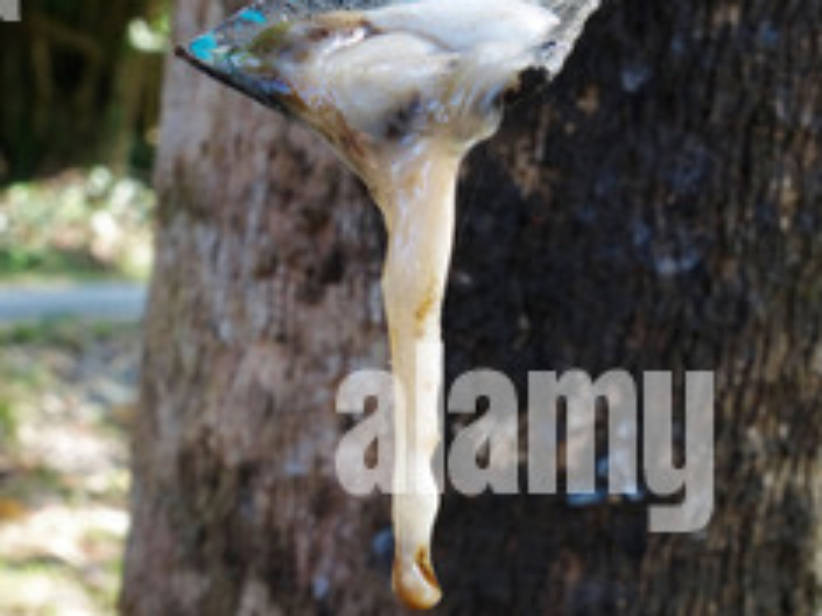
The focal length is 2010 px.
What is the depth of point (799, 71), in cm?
34.5
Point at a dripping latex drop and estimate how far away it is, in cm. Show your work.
Location: (414, 176)
Opposite edges: (407, 603), (421, 1)
Size in pixels = √((421 − 407)² + (603 − 1)²) = 602 px
Real size ≈ 8.5 cm
Depth = focal length × real size / size in pixels = 2010 × 8.5 / 602 = 28.4 cm
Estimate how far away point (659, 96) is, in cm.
34.2
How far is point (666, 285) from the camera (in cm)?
35.5
